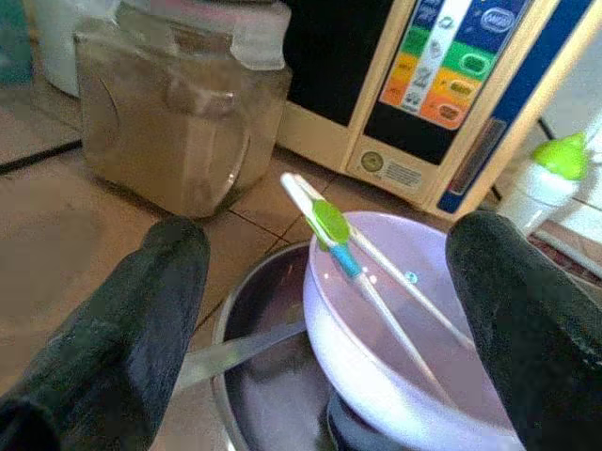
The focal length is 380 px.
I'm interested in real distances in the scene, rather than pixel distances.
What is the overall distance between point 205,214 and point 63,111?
198 millimetres

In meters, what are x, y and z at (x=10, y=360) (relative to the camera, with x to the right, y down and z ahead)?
(-0.136, 0.062, 0.175)

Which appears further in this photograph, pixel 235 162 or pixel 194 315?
pixel 235 162

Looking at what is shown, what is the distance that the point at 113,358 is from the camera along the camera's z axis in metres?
0.057

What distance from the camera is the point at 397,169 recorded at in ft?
1.089

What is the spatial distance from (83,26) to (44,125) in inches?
6.07

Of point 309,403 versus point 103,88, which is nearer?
point 309,403

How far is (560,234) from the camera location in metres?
0.435

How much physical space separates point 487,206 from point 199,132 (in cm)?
32.7

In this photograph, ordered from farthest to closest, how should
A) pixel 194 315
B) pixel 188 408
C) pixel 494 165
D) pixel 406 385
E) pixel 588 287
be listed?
pixel 588 287 > pixel 494 165 > pixel 188 408 > pixel 406 385 > pixel 194 315

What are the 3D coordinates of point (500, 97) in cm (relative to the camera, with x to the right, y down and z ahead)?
(14.6, -9.6, 27.7)

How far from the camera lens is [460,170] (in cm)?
31.4

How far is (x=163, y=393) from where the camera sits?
0.073 metres

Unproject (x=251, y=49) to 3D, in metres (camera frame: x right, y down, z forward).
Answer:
(-0.030, -0.102, 0.217)

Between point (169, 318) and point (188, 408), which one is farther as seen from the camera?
point (188, 408)

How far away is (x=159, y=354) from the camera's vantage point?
7.0 cm

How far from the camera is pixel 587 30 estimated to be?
9.58 inches

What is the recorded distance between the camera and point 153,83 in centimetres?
21.6

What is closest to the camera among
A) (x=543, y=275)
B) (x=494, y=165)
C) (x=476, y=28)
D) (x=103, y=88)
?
(x=543, y=275)

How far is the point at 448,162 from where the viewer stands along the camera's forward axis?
31.4 centimetres

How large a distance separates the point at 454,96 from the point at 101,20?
0.241m

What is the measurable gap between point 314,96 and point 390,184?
103 mm

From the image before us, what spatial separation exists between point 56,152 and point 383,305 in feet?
0.911
